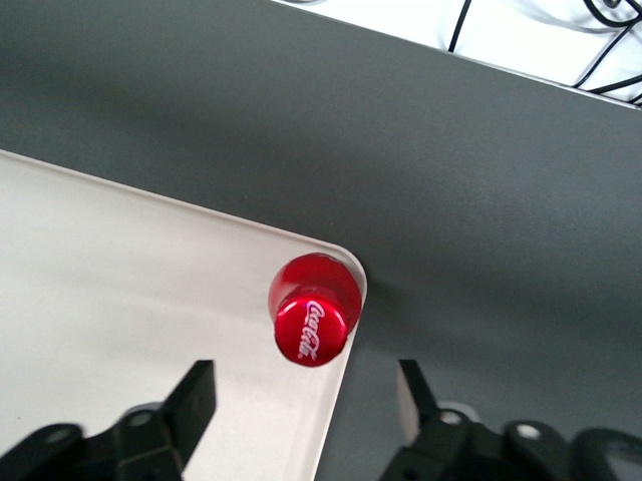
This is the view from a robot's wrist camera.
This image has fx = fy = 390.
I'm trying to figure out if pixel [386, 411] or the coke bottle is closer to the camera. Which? The coke bottle is nearer the lens.
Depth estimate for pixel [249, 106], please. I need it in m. The camera is 0.321 meters from pixel [249, 106].
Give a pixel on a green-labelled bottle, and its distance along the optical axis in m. The camera can't see the green-labelled bottle from here.
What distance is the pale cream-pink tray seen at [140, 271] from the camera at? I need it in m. It's 0.315 meters away.
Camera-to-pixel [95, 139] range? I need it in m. Approximately 0.316 meters.
